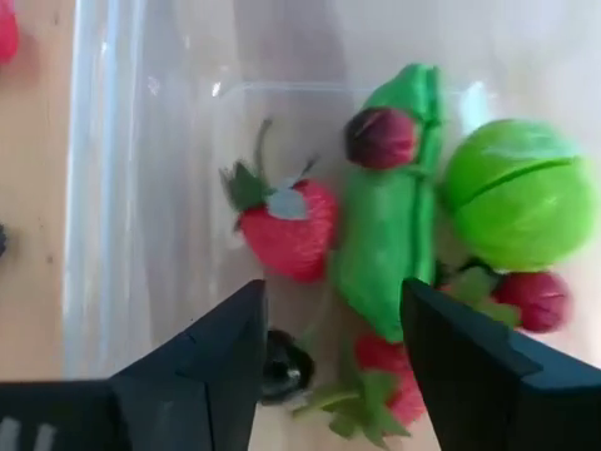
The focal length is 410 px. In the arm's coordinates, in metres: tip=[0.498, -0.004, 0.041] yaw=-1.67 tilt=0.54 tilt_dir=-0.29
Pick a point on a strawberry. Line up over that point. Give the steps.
Strawberry: at (289, 232)
Going straight down, the gripper lands at: (318, 296)
Error right in the picture ~ -0.013 m
Error up in the picture ~ 0.019 m
Picture right, in the arm's axes = (cos(yaw), sin(yaw)) = (cos(-1.67), sin(-1.67)) = (-0.099, -0.995)
Picture up, in the arm's axes = (-sin(yaw), cos(yaw)) = (0.995, -0.099)
Move = error right * picture right + error up * picture up = -0.013 * (-0.099, -0.995) + 0.019 * (0.995, -0.099) = (0.020, 0.011) m
Target = tip + move = (0.498, -0.004) + (0.020, 0.011) = (0.518, 0.007) m
Distance to move = sqrt(0.020**2 + 0.011**2) = 0.023 m
Lined up already (within 0.02 m)? 0.023 >= 0.02, so no
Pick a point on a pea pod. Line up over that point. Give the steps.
Pea pod: at (391, 206)
Going straight down, the gripper lands at: (318, 296)
Error right in the picture ~ 0.018 m
Error up in the picture ~ 0.027 m
Picture right, in the arm's axes = (cos(yaw), sin(yaw)) = (cos(-1.67), sin(-1.67)) = (-0.099, -0.995)
Picture up, in the arm's axes = (-sin(yaw), cos(yaw)) = (0.995, -0.099)
Move = error right * picture right + error up * picture up = 0.018 * (-0.099, -0.995) + 0.027 * (0.995, -0.099) = (0.025, -0.021) m
Target = tip + move = (0.498, -0.004) + (0.025, -0.021) = (0.523, -0.025) m
Distance to move = sqrt(0.025**2 + (-0.021)**2) = 0.033 m
Lined up already (within 0.02 m)? 0.033 >= 0.02, so no
